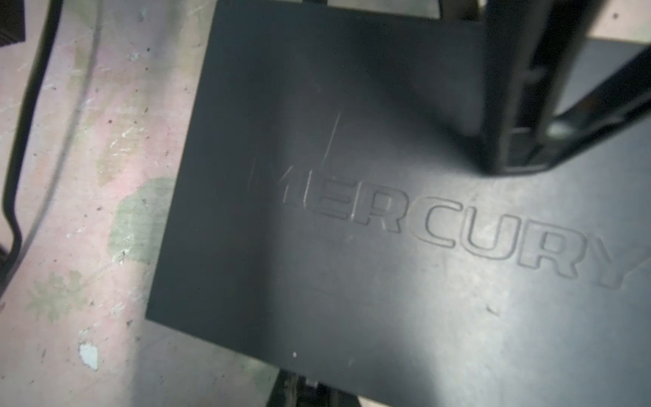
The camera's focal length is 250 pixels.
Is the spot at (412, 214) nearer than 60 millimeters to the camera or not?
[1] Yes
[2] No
[2]
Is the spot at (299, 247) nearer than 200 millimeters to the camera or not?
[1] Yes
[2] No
[1]
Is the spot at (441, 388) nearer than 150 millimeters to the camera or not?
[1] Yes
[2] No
[1]
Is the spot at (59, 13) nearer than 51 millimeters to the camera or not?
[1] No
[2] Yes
[1]
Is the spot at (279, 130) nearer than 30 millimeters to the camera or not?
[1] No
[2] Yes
[1]
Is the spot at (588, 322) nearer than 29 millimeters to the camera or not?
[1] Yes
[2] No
[2]
